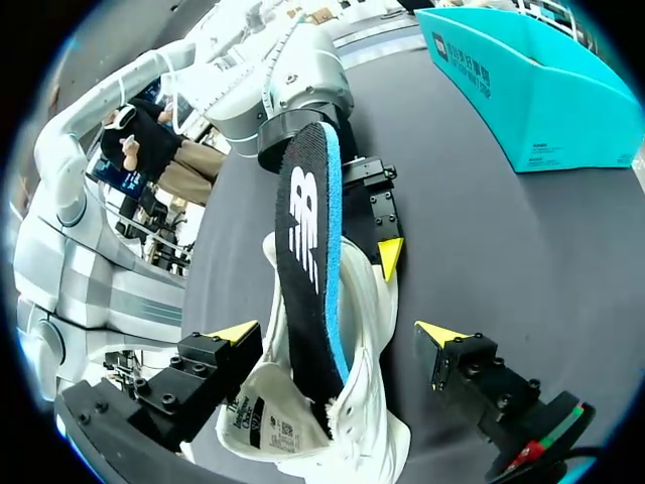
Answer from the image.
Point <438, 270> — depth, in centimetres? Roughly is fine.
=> 19 centimetres
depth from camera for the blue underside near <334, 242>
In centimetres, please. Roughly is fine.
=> 9 centimetres
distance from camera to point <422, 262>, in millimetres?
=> 196 millimetres
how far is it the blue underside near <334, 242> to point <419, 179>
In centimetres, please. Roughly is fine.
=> 19 centimetres
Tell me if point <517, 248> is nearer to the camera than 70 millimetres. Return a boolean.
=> False
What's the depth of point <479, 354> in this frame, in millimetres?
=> 61 millimetres
